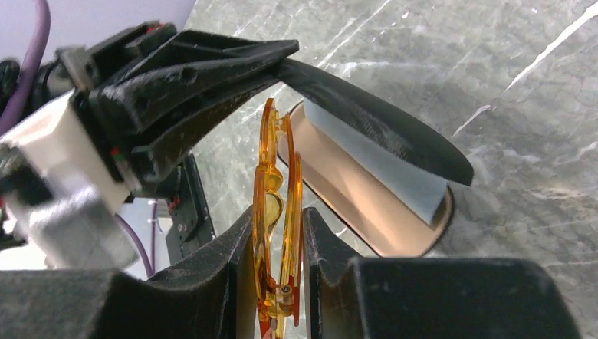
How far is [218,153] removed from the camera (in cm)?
44.3

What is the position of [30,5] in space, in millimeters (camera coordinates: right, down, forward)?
(-416, -253, 508)

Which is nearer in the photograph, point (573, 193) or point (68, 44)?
point (573, 193)

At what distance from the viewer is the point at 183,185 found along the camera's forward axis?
483 mm

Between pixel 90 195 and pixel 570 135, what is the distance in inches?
8.87

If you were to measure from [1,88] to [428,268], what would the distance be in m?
0.232

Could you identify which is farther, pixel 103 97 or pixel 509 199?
pixel 509 199

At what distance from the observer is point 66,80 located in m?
0.174

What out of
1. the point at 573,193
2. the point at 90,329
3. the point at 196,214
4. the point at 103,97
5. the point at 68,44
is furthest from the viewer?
the point at 68,44

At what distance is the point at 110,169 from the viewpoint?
168mm

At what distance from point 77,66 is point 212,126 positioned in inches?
2.92

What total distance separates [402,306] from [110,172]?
0.174 metres

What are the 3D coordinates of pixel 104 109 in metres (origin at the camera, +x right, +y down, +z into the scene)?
(-0.088, -0.027, 0.150)

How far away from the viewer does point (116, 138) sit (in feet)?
0.523

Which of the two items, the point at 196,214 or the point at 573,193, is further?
the point at 196,214

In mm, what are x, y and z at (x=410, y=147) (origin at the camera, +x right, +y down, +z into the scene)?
(49, -10, 147)

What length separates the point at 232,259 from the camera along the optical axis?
8.3 cm

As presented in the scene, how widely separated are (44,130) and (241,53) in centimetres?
11.8

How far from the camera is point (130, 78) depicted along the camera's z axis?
16.1 cm

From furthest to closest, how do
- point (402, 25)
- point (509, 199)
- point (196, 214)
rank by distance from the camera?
1. point (196, 214)
2. point (402, 25)
3. point (509, 199)

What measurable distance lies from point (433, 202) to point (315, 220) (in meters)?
0.107

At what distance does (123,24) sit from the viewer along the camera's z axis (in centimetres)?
58.3

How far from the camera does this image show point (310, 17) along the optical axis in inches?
13.38
